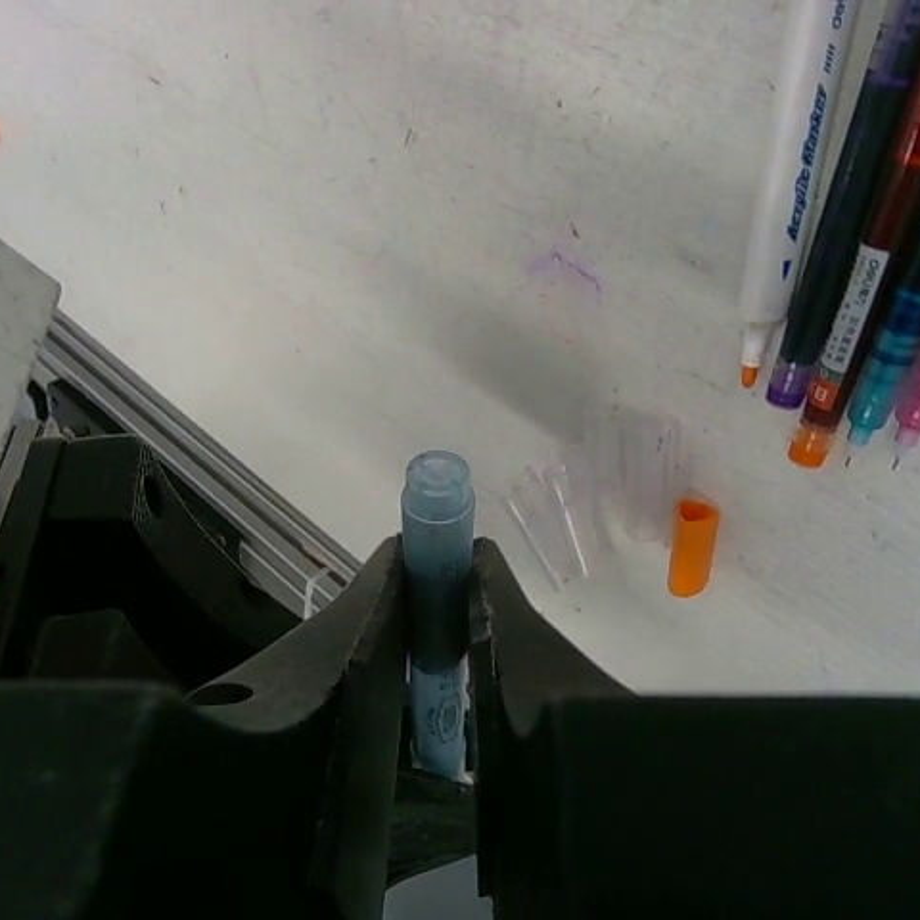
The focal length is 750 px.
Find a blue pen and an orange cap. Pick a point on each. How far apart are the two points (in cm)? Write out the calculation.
Blue pen: at (437, 497), depth ≈ 11.9 cm
Orange cap: at (696, 518), depth ≈ 22.5 cm
Gap in the image plane ≈ 7.3 cm
Depth gap = 22.5 − 11.9 = 10.6 cm
Straight-line distance = √(gap in the image plane² + depth gap²) = √(7.3² + 10.6²) = 12.9 cm
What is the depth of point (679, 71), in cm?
18.2
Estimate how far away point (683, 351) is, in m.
0.213
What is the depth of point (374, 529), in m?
0.351
